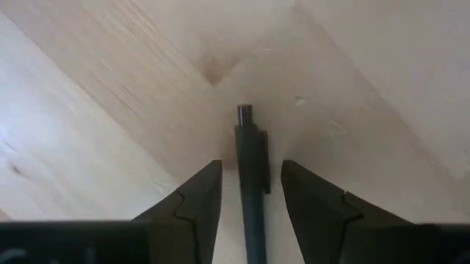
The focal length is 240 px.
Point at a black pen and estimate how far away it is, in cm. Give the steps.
Location: (250, 176)
Edge pixels: (240, 185), (269, 183)
Size in the image = √((269 - 240)² + (185 - 183)²) = 29 px
True size ≈ 1.3 cm
Depth = focal length × true size / size in the image = 240 × 1.3 / 29 = 10.8 cm
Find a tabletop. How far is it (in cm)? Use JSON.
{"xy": [96, 96], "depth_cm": 11.1}
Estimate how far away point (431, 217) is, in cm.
10.2
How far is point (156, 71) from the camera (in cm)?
10.4
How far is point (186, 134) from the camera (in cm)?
10.9
